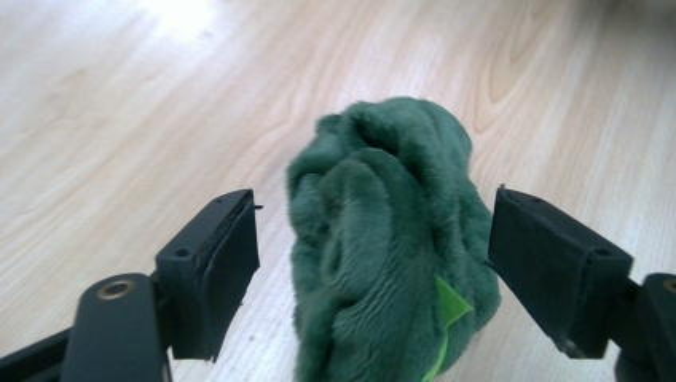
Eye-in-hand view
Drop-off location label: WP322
Prompt: the point at (267, 306) or the point at (613, 72) nearer to camera
Response: The point at (267, 306)

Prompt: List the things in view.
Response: Fuzzy green item, black gripper fingers, wood-grain surface

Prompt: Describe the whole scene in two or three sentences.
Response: A dark green, fuzzy, bunched-up item with a bright green piece showing near its lower right sits on a light wood-grain surface. Black gripper fingers are visible on the left and right sides of it.

Prompt: Which sits closer to the camera, the point at (230, 113) or the cloth located at (391, 245), in this frame?
Response: The cloth located at (391, 245)

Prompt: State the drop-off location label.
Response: The drop-off location label is WP322.

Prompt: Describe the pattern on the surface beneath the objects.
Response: The surface has a light wood-grain pattern.

